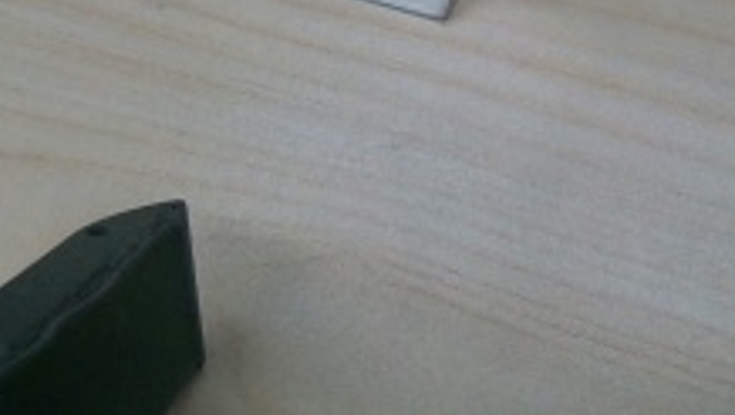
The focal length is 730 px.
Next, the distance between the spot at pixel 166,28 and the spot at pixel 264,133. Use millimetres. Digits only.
29
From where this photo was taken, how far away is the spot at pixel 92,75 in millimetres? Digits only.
128
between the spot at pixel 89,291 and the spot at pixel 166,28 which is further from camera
spot at pixel 166,28
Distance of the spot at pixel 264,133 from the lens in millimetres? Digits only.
119
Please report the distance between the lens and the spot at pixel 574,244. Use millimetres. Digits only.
104
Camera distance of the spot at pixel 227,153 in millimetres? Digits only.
119
